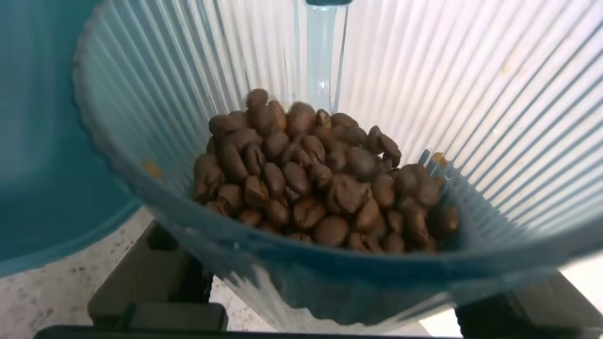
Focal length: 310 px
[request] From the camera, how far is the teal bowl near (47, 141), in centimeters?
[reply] 16.3 centimeters
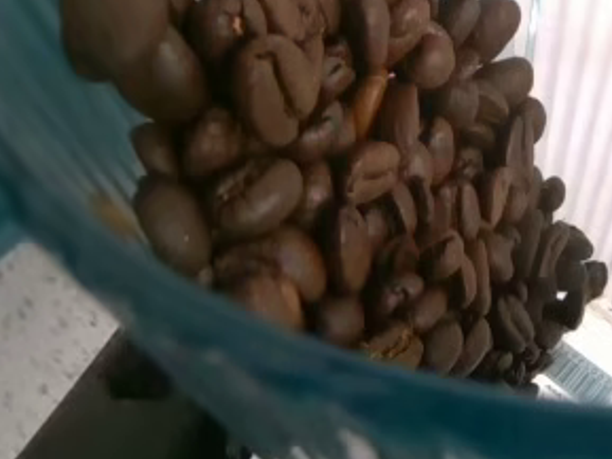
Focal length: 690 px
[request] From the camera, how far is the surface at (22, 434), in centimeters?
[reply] 23.5 centimeters
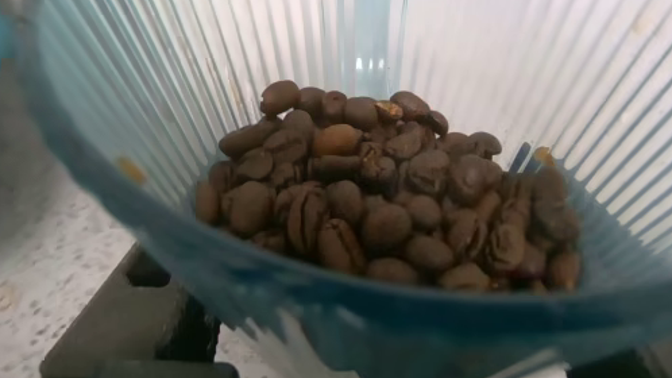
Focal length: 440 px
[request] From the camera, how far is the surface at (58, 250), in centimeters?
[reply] 22.6 centimeters
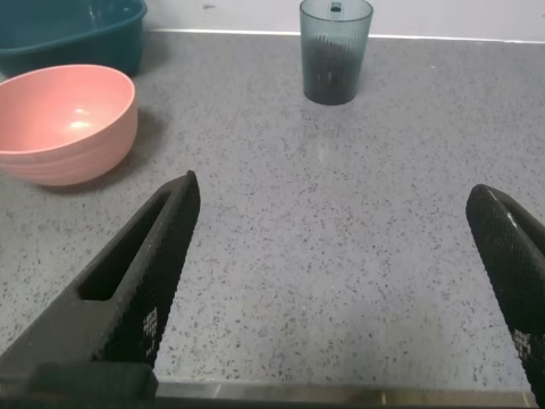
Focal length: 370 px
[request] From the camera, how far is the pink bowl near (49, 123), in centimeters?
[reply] 41.1 centimeters
